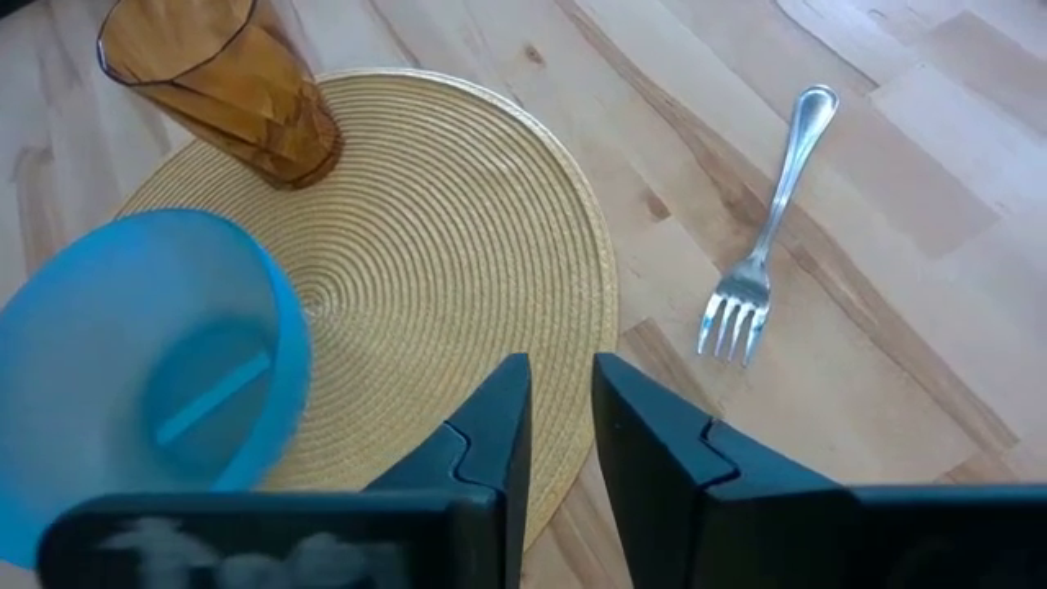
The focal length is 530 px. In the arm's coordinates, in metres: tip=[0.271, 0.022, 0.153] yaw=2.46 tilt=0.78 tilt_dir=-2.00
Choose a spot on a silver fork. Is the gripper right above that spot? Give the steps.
Silver fork: at (740, 296)
Going straight down, the gripper lands at: (624, 458)
Offset right in the picture ~ 0.064 m
Offset up in the picture ~ 0.079 m
Picture right, in the arm's axes = (cos(yaw), sin(yaw)) = (cos(2.46), sin(2.46)) = (-0.777, 0.630)
Picture up, in the arm's axes = (-sin(yaw), cos(yaw)) = (-0.630, -0.777)
Move = offset right * picture right + offset up * picture up = 0.064 * (-0.777, 0.630) + 0.079 * (-0.630, -0.777) = (-0.099, -0.021) m
Target = tip + move = (0.271, 0.022) + (-0.099, -0.021) = (0.172, 0.001) m
Length of the move = sqrt((-0.099)**2 + (-0.021)**2) = 0.101 m
Lined up (within 0.02 m)? 0.101 >= 0.02, so no
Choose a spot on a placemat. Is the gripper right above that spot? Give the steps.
Placemat: at (442, 246)
Going straight down, the gripper lands at: (624, 458)
Offset right in the picture ~ -0.098 m
Offset up in the picture ~ 0.122 m
Picture right, in the arm's axes = (cos(yaw), sin(yaw)) = (cos(2.46), sin(2.46)) = (-0.777, 0.630)
Picture up, in the arm's axes = (-sin(yaw), cos(yaw)) = (-0.630, -0.777)
Move = offset right * picture right + offset up * picture up = -0.098 * (-0.777, 0.630) + 0.122 * (-0.630, -0.777) = (-0.001, -0.157) m
Target = tip + move = (0.271, 0.022) + (-0.001, -0.157) = (0.270, -0.135) m
Length of the move = sqrt((-0.001)**2 + (-0.157)**2) = 0.157 m
Lined up (within 0.02 m)? 0.157 >= 0.02, so no
